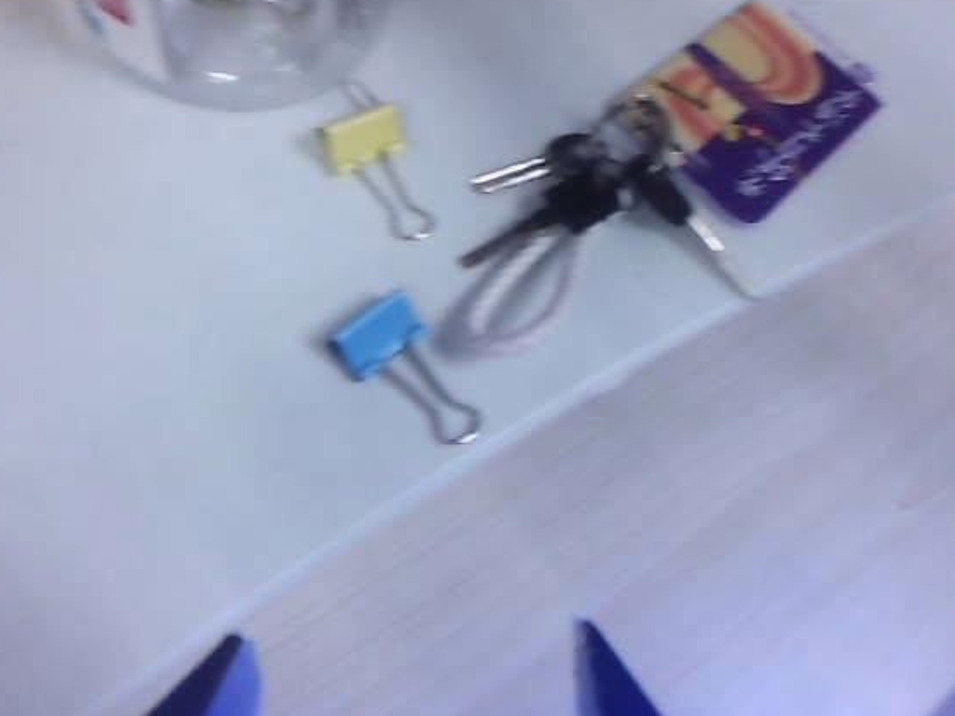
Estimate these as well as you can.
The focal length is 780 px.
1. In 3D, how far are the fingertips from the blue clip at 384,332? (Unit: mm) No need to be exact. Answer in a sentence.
Right now, the blue clip at 384,332 is 141 millimeters from the gripper tips.
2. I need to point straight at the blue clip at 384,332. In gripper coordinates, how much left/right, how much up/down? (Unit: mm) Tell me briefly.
Move the gripper 23 millimeters left and 31 millimeters down.
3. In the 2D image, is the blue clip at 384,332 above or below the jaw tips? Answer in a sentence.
The blue clip at 384,332 appears above the jaw tips in the 2D image.
